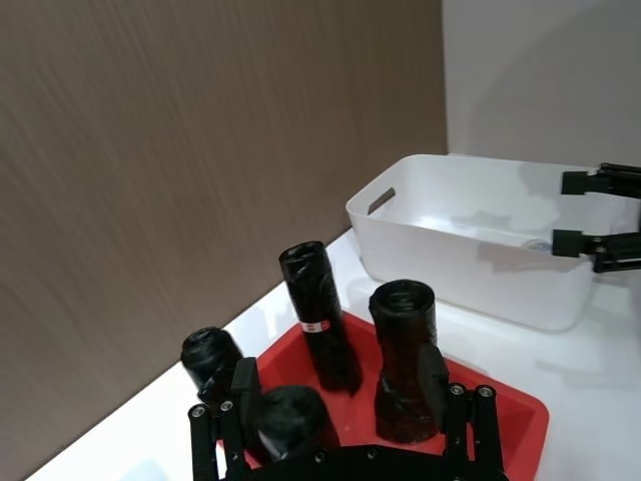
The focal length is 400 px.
1. Along the viewing direction, how far away is the white box near x=471, y=252? Tell me briefly.
Estimated at 16.8 in.
2. depth check: point x=563, y=97 vs point x=6, y=162, which is farther
Tell me briefly.
Point x=563, y=97, by depth.
3. What's the as-the-crow-flies distance from the white box near x=471, y=252 to point x=25, y=34? Tell me briefly.
Approximately 18.3 in.
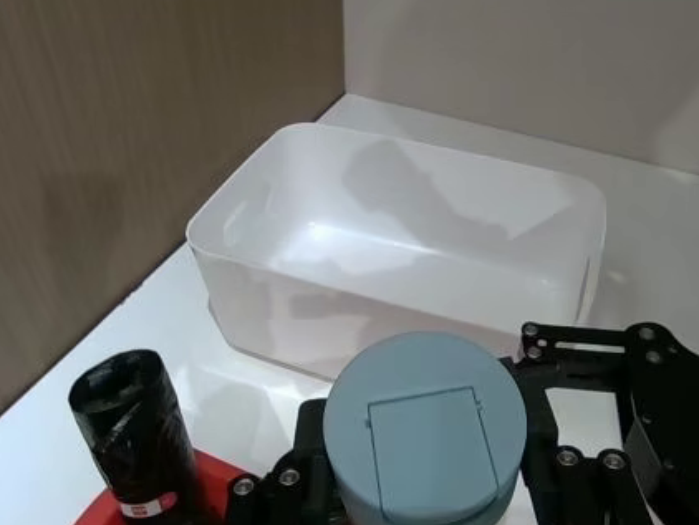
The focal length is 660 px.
4. Along the viewing direction, how far away is point x=600, y=300? Tell me briefly.
Estimated at 23.4 in.
5. depth check: the white box near x=264, y=297 vs point x=423, y=426, which is farther
Tell me briefly.
The white box near x=264, y=297, by depth.
6. What's the as-the-crow-flies distance from the white box near x=264, y=297 to point x=189, y=504? Tell me briefly.
Approximately 6.1 in.
